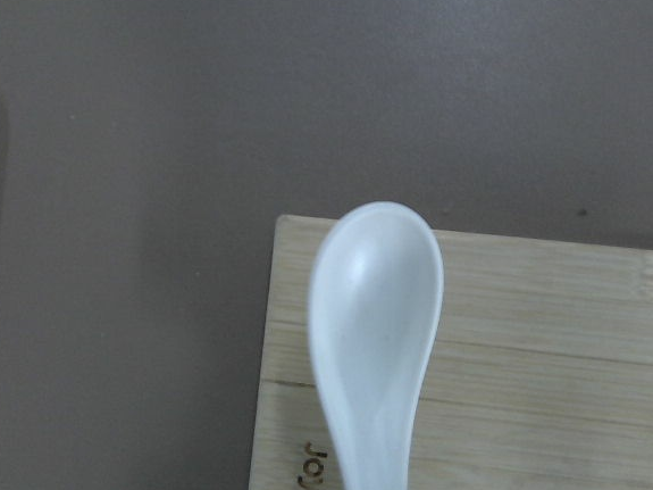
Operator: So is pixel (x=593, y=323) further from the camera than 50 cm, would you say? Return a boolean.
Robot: false
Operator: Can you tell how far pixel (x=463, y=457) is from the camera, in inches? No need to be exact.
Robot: 8 in
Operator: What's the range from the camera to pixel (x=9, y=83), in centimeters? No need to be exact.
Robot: 23 cm
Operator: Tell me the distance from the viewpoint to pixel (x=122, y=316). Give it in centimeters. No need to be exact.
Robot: 22 cm
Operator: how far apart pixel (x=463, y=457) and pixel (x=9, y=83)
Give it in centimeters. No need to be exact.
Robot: 24 cm
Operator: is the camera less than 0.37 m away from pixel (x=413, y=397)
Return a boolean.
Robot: true
